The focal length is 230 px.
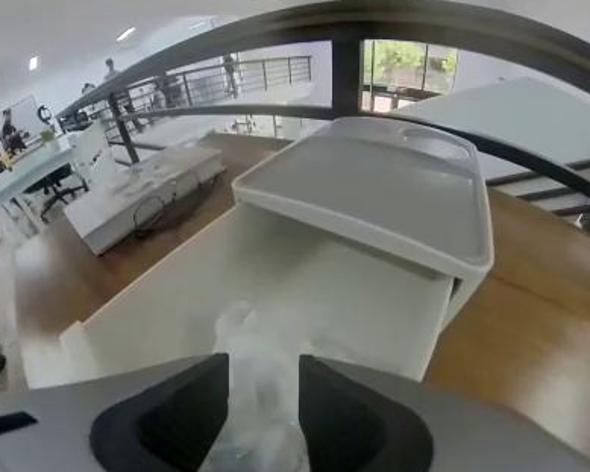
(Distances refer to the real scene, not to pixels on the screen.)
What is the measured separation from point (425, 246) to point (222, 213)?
0.881ft

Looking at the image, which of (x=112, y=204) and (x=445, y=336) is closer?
(x=445, y=336)

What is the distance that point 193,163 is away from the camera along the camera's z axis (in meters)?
0.371

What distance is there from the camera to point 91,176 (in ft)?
1.950

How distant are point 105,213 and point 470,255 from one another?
42.0 cm

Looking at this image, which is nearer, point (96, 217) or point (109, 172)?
point (96, 217)

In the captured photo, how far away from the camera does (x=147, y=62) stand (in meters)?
0.669

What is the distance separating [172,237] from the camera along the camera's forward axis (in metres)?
0.286

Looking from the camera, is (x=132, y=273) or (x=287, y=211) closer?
(x=287, y=211)

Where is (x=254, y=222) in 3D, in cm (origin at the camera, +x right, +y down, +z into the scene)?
(-3.5, -1.2, 19.5)

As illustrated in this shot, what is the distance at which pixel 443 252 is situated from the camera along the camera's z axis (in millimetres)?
126

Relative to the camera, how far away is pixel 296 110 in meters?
0.563

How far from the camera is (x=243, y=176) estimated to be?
0.666 feet

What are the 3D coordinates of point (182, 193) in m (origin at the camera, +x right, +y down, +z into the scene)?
(-0.187, -0.073, 0.352)

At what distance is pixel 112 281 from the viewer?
0.228 meters

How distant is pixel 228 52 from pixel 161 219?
0.522 meters

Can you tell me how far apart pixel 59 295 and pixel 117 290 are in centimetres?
11.0
